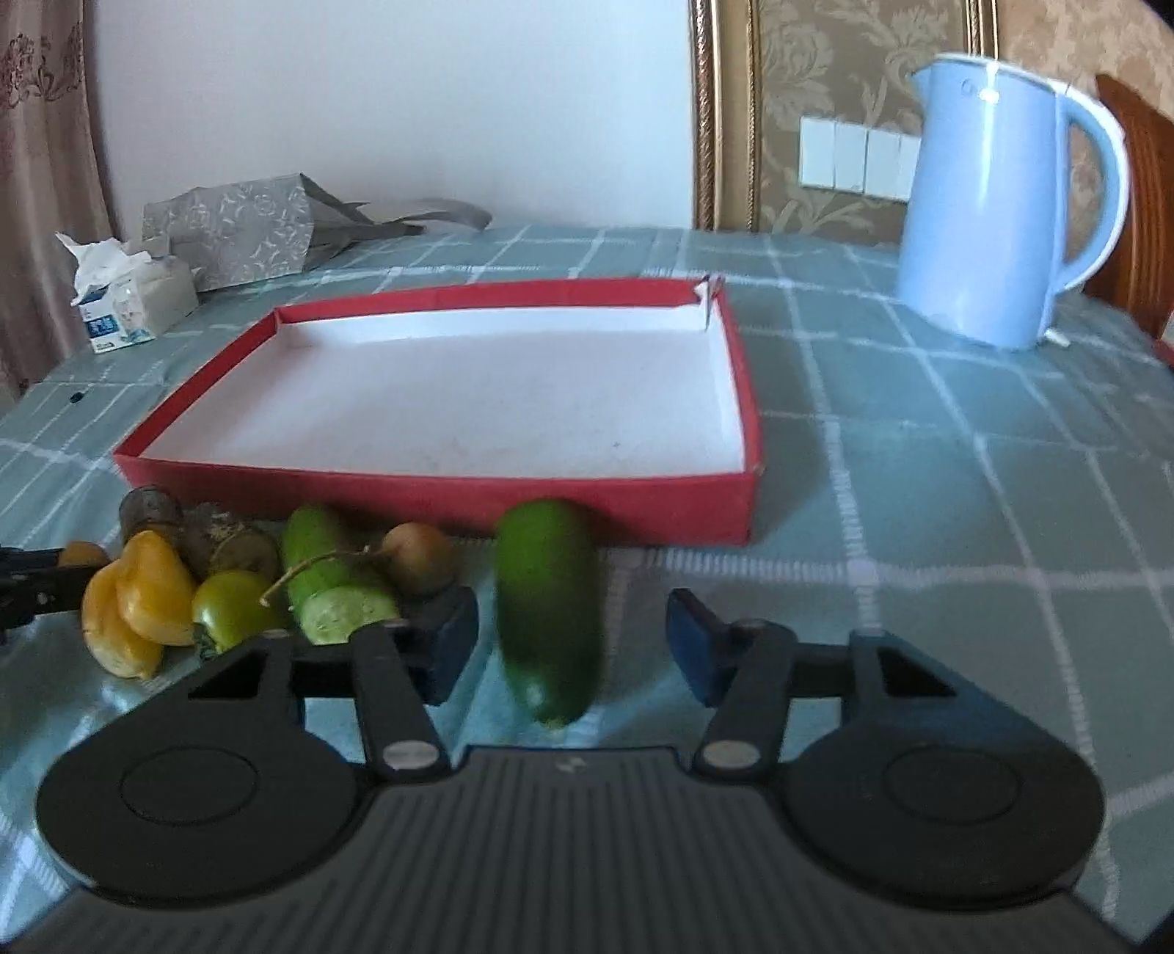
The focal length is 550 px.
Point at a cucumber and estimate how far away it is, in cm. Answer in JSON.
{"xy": [544, 558], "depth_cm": 16.3}
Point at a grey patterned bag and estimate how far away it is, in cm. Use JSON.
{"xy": [238, 233], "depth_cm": 51.7}
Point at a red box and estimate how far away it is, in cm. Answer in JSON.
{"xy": [438, 405], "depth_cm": 28.7}
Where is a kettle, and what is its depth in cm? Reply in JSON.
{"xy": [984, 269], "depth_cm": 31.5}
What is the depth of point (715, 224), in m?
0.620
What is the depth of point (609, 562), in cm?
19.8
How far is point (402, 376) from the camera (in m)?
0.315
